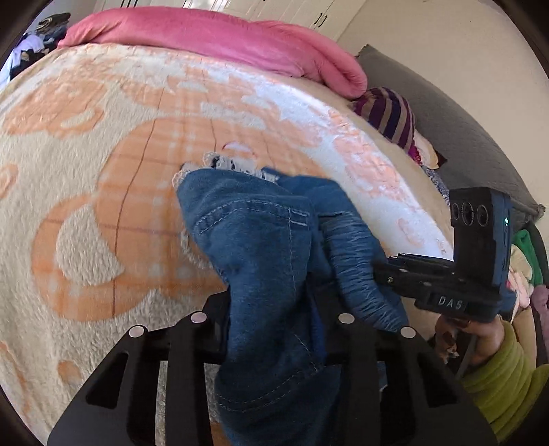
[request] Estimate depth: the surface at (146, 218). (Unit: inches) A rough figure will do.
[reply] 5in.
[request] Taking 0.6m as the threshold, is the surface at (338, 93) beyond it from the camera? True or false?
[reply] True.
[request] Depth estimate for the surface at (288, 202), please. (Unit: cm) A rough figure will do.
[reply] 12cm.
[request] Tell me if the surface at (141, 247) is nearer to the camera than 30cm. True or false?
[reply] True.
